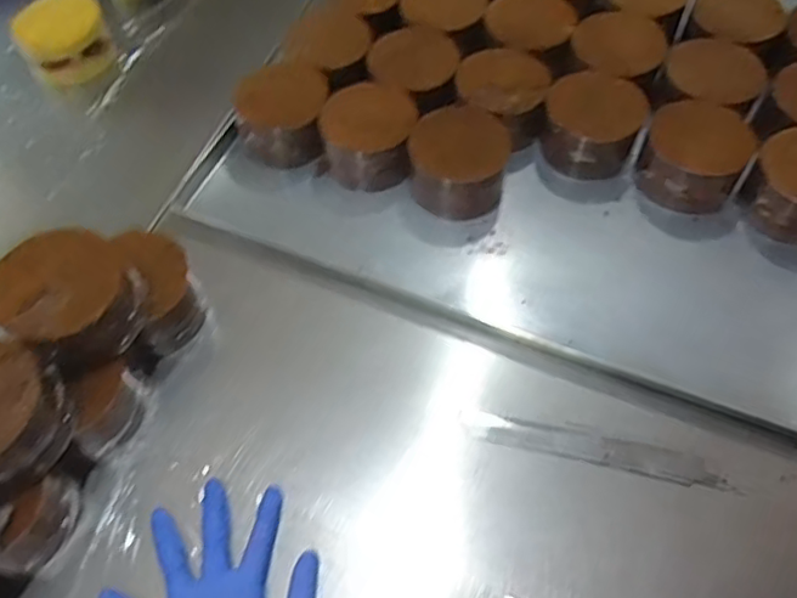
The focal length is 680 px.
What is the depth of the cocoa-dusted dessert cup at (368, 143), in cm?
70.3
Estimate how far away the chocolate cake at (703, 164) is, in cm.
67.3
